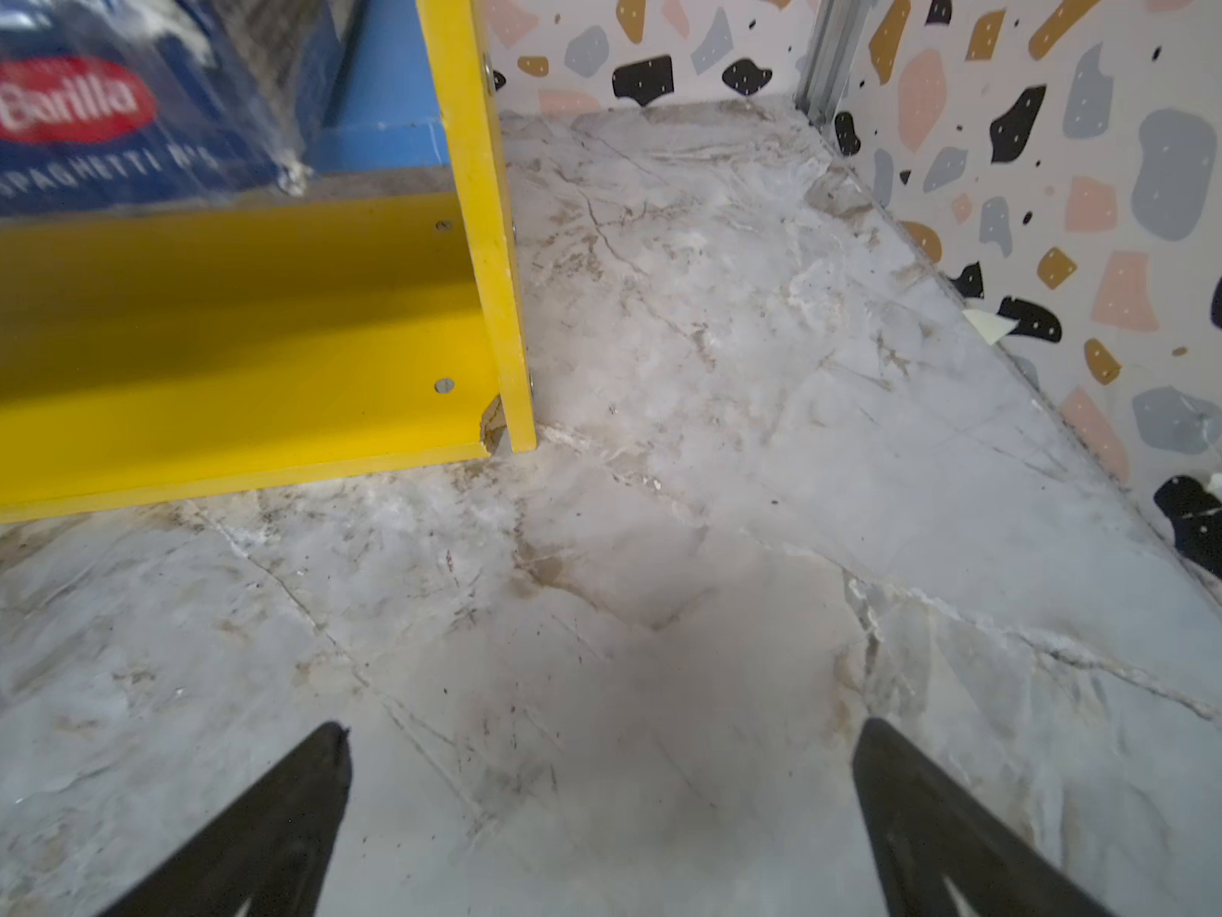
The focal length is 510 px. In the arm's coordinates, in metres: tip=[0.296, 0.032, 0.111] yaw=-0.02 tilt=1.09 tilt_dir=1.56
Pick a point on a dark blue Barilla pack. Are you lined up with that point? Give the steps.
Dark blue Barilla pack: at (63, 104)
Spot straight below the gripper: (600, 795)
Offset right in the picture: about -0.088 m
Offset up in the picture: about 0.081 m
Picture right, in the arm's axes = (cos(yaw), sin(yaw)) = (cos(-0.02), sin(-0.02)) = (1.000, -0.020)
Picture up, in the arm's axes = (-sin(yaw), cos(yaw)) = (0.020, 1.000)
Move = offset right * picture right + offset up * picture up = -0.088 * (1.000, -0.020) + 0.081 * (0.020, 1.000) = (-0.086, 0.083) m
New position = tip + move = (0.296, 0.032) + (-0.086, 0.083) = (0.210, 0.115) m
Length of the move = sqrt((-0.086)^2 + 0.083^2) = 0.120 m
Lined up (within 0.02 m)? 0.120 >= 0.02, so no
